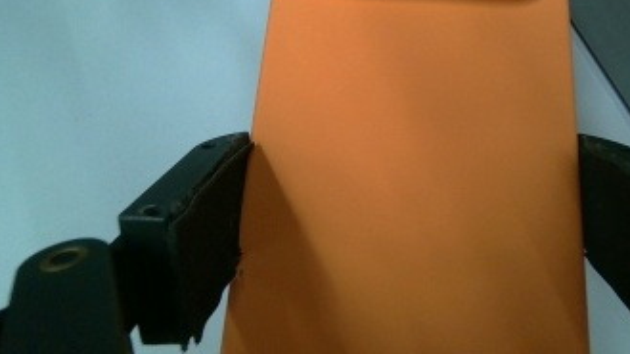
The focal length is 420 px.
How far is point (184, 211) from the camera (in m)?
0.06
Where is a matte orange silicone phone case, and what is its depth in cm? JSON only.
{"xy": [410, 228], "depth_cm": 7.8}
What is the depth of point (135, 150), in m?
0.16
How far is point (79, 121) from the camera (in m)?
0.16
